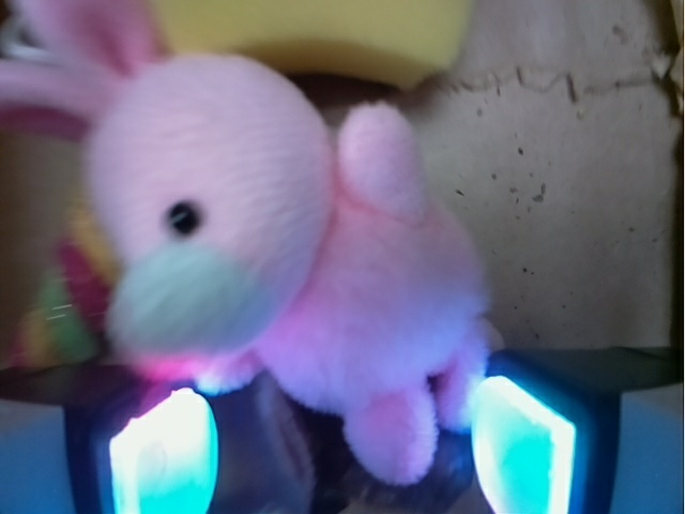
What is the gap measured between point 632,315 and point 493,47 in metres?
0.072

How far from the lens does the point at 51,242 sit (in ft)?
0.291

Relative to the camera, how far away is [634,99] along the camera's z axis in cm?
7.4

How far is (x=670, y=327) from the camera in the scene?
0.080 m

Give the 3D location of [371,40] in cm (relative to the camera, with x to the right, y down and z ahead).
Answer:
(0.7, -3.6, 5.5)

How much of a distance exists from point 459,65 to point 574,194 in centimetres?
4.0

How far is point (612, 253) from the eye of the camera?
0.080 meters

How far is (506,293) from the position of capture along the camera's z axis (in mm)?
83

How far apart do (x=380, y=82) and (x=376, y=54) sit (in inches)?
0.94

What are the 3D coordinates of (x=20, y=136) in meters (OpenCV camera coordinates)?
(-0.082, -0.034, 0.087)

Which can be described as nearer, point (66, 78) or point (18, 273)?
point (66, 78)

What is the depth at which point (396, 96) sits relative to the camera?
81mm

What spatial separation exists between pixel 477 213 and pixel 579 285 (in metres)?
0.030

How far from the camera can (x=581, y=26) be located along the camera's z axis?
7.3 cm

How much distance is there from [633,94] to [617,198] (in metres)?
0.025

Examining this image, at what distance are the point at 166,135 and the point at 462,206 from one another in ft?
0.211

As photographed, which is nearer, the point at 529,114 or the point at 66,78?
the point at 66,78

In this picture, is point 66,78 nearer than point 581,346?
Yes

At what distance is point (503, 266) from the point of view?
8.3 cm

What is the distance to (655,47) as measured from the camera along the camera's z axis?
71 mm

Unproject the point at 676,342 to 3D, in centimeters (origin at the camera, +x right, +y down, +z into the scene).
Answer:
(9.0, 2.0, 8.0)
